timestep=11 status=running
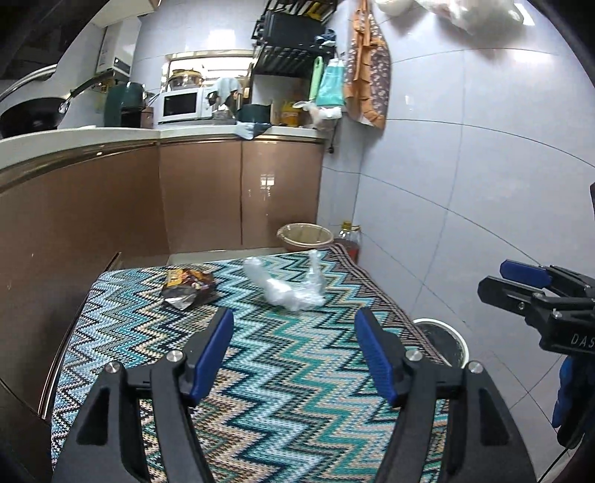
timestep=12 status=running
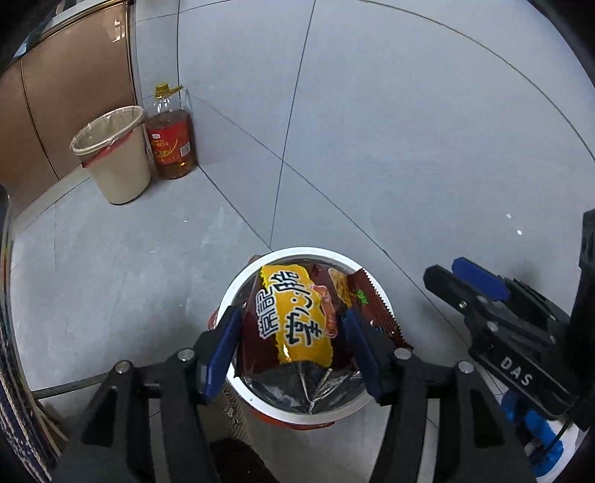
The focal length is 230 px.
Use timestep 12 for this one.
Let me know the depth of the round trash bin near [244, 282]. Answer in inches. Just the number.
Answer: 12
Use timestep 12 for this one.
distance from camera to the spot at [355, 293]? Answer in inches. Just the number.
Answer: 6
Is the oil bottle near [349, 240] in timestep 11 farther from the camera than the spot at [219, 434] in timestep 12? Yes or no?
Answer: yes
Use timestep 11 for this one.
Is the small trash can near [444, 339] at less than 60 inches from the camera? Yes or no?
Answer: yes
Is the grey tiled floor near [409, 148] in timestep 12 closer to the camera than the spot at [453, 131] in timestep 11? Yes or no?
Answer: yes
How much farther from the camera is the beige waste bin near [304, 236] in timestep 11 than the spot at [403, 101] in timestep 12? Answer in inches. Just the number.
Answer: 44
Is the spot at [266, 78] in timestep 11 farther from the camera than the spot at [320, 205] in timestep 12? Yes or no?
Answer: yes
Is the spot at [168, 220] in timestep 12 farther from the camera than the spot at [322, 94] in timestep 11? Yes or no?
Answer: no
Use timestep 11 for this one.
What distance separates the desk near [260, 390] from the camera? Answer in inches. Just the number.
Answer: 9
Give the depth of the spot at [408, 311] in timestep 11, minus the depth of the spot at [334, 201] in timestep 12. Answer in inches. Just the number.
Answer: 20
